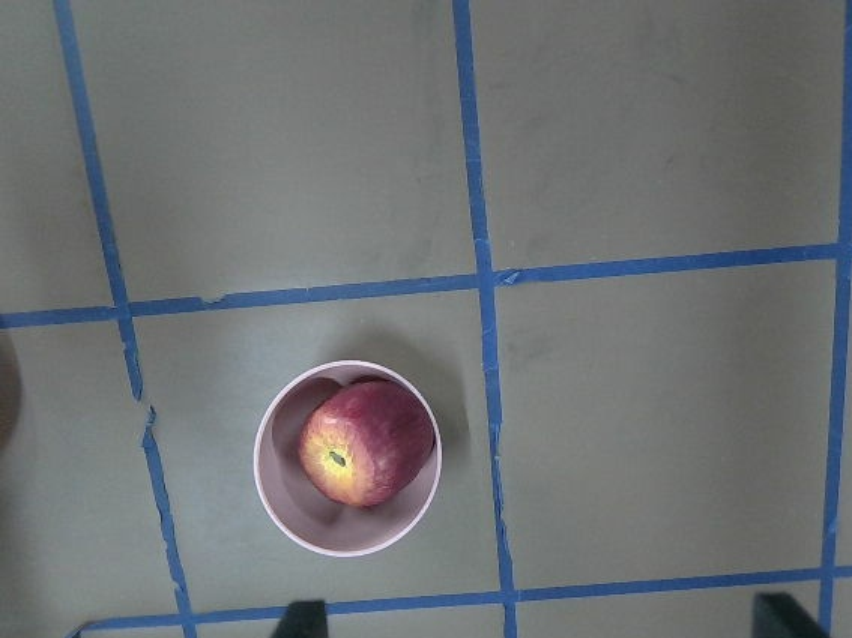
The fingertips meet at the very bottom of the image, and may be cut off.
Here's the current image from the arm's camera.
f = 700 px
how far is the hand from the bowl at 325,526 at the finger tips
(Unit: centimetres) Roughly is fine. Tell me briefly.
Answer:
It measures 34 centimetres.
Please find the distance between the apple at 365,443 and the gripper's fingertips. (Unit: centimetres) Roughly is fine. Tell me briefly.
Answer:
Estimated at 28 centimetres.
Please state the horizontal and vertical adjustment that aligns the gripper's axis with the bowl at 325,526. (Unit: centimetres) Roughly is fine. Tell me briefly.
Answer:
It's 12 centimetres to the left and 9 centimetres down.
